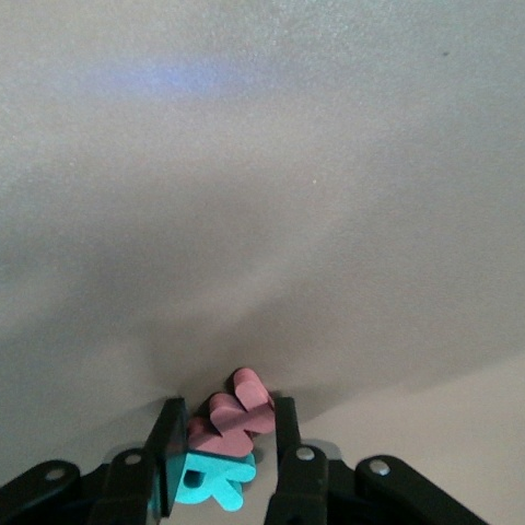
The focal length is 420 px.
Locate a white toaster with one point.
Not found.

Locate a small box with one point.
Not in the image.

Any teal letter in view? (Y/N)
Y.

